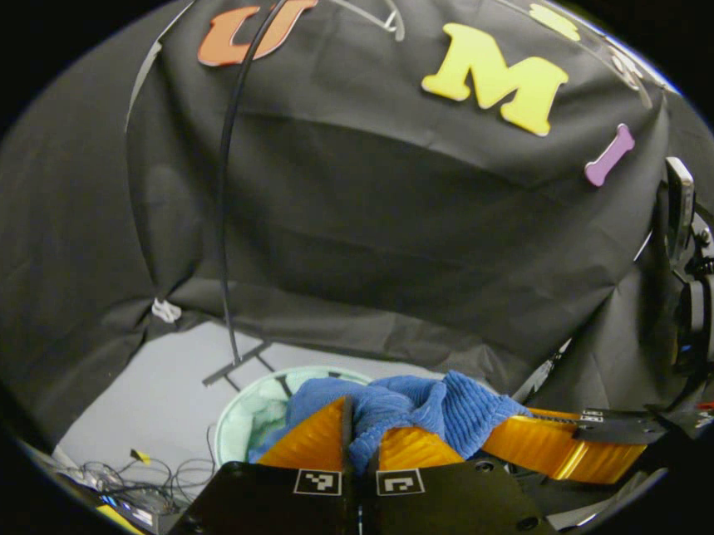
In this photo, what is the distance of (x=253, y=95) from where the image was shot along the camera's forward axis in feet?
1.47

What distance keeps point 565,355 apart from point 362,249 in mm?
857

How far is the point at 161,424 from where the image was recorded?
0.49m

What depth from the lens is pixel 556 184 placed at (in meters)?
0.50

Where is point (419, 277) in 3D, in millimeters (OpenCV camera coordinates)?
(172, 29, 719)

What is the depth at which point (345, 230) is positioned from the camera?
2.139ft

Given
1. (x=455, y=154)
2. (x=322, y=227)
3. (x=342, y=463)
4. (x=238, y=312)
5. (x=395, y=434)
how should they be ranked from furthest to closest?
(x=238, y=312) → (x=322, y=227) → (x=455, y=154) → (x=395, y=434) → (x=342, y=463)

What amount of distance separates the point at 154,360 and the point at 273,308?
0.50 metres

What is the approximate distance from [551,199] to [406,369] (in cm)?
74.7

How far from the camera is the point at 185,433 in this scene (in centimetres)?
49.8

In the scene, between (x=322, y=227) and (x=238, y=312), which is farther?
(x=238, y=312)

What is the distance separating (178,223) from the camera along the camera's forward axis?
26.17 inches

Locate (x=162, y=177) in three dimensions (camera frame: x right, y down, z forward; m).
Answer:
(-0.559, -0.307, 0.574)

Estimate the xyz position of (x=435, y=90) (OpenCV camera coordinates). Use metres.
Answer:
(0.164, -0.438, 0.431)

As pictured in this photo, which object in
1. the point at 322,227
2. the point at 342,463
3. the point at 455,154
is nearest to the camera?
the point at 342,463

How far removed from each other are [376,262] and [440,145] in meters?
0.37

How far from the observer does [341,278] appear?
0.75 meters

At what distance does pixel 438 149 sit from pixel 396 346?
2.177 ft

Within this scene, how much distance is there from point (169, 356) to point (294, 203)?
0.71 m

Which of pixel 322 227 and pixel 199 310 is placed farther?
pixel 199 310

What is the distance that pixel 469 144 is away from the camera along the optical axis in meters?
0.49

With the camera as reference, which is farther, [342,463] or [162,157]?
[162,157]

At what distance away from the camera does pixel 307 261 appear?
723 millimetres
